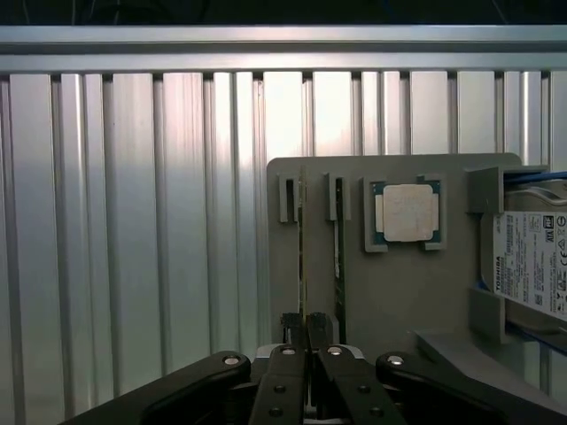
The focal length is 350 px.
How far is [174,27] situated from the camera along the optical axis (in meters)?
0.275

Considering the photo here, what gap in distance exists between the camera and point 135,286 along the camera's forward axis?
28.0 cm

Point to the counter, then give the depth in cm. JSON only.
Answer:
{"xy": [134, 222], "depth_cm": 27.9}

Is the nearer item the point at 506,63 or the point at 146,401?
the point at 146,401

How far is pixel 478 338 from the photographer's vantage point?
28.1 cm

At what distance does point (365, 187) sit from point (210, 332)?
6.67 inches

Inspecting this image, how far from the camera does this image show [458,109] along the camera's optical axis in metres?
0.285

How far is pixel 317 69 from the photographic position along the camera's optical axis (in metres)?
0.283

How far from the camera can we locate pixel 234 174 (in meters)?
0.283

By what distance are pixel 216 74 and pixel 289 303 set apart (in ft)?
0.628

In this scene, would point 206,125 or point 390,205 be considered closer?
point 390,205

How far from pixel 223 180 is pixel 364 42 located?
0.160 m

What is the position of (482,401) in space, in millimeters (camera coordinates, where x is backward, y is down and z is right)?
(-80, 43, 46)

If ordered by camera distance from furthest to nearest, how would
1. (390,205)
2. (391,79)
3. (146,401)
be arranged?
(391,79) > (390,205) > (146,401)

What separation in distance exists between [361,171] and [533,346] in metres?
0.212

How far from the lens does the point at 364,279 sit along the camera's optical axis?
276 mm

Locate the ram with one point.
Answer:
(301, 257)

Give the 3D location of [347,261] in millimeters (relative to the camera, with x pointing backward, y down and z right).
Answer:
(-275, 35, 51)

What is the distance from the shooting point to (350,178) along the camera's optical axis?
0.900 feet

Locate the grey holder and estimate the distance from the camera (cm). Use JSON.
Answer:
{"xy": [399, 310], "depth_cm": 27.8}
